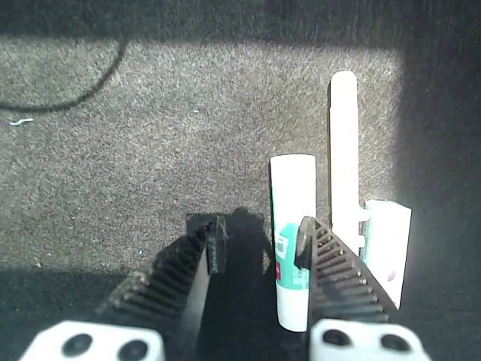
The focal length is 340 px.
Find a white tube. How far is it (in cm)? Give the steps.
Position in the image: (292, 195)
Opposite edges: (292, 154), (295, 331)
Size in pixels = √((295 − 292)² + (331 − 154)²) = 177 px
True size ≈ 8.2 cm
Depth = focal length × true size / size in pixels = 340 × 8.2 / 177 = 15.8 cm
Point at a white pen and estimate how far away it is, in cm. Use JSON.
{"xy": [343, 135], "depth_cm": 15.6}
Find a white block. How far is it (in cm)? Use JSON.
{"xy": [391, 234], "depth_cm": 15.6}
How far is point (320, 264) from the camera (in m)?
0.103
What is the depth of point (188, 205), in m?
0.169
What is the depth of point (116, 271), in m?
0.172
